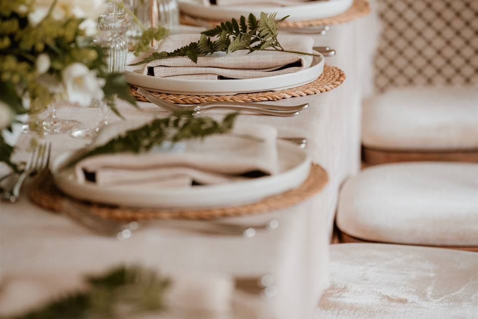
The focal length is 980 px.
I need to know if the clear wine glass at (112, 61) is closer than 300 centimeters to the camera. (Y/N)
Y
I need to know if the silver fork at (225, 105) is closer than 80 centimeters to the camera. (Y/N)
N
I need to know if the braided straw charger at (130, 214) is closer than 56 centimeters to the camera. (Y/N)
N
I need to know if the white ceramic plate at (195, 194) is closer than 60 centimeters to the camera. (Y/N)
N
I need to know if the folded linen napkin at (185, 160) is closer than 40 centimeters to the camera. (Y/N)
N
